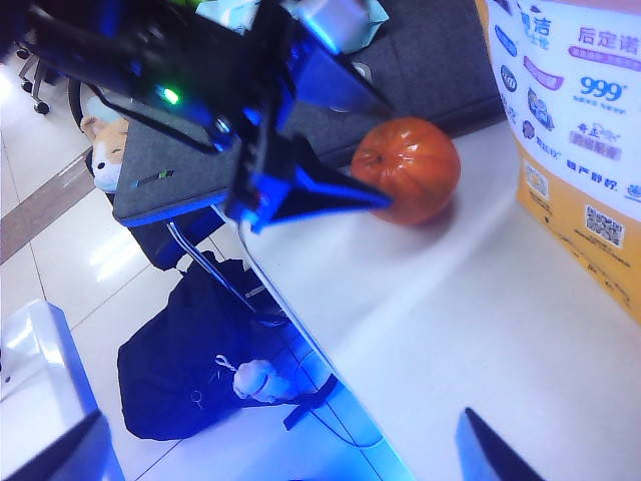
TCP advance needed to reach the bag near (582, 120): 4.4 inches.
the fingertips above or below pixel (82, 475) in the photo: Above.
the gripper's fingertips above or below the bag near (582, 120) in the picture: Below.
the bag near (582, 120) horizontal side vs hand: Right.
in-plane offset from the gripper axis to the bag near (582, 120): Right by 4.1 inches; up by 1.1 inches.
